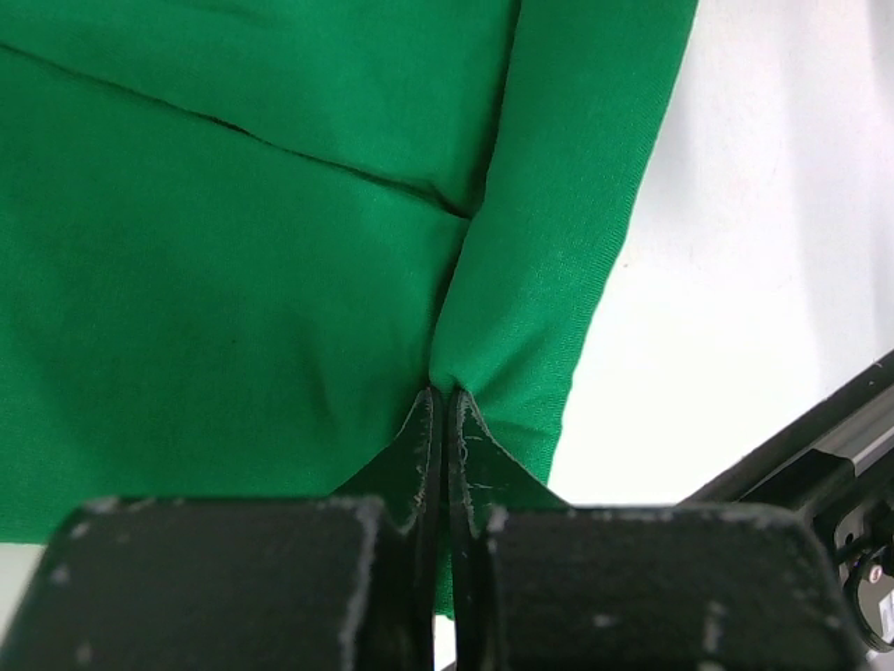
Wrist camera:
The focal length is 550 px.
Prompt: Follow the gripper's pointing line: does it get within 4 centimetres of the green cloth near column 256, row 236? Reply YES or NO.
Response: NO

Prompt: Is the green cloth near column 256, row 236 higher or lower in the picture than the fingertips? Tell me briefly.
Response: In the picture, the green cloth near column 256, row 236 appears higher than the fingertips.

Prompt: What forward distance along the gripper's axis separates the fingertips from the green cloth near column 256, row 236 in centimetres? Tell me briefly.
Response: 1.8 centimetres in the pointing direction.

